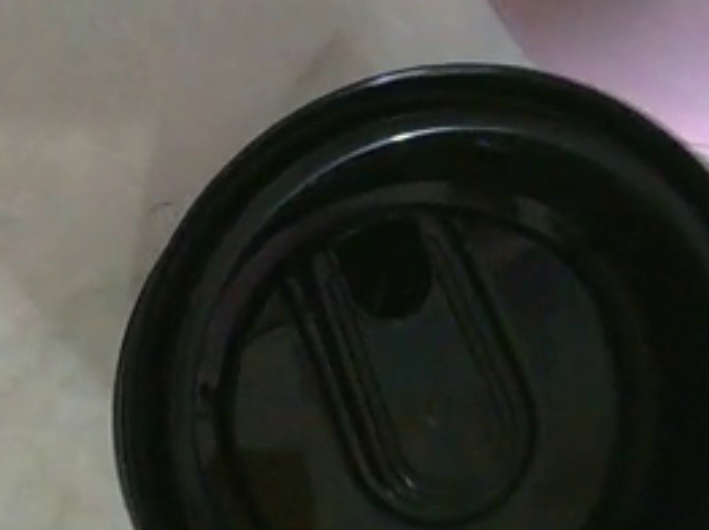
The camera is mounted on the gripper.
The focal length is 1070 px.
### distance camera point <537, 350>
6.6 inches.

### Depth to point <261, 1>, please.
7.7 inches.

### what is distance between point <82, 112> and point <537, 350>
3.5 inches.

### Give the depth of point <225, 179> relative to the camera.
5.5 inches.

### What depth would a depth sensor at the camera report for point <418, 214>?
6.2 inches.

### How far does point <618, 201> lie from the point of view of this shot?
6.2 inches.

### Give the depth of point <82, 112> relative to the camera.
7.5 inches.

